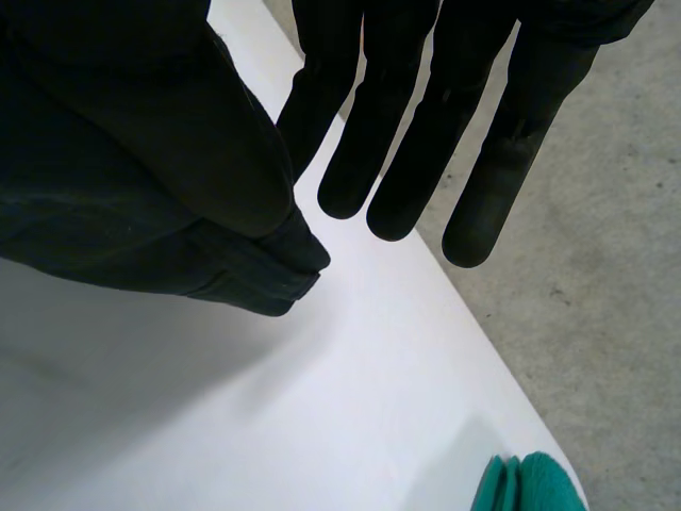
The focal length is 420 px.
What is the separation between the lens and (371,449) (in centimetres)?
24.0

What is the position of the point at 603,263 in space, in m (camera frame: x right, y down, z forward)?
(0.322, 0.014, 0.501)

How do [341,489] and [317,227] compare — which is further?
[317,227]

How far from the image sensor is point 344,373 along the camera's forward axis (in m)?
0.26

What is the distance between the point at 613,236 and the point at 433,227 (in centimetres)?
21.4

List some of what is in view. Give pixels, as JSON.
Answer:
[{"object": "garment", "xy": [128, 192]}]

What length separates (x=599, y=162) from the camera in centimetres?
48.7

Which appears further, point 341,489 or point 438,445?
point 438,445

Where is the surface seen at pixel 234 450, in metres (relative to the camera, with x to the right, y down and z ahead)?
(-0.042, 0.082, 0.172)

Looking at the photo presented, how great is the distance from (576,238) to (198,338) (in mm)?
481

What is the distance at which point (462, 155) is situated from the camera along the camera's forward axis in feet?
1.80

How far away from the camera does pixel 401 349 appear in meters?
0.34

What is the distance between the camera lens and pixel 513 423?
0.45 m

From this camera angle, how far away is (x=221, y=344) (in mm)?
199

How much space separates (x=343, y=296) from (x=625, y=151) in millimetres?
392

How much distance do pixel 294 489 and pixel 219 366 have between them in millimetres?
63

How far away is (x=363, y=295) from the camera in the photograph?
1.121 feet

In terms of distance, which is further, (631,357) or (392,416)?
(631,357)
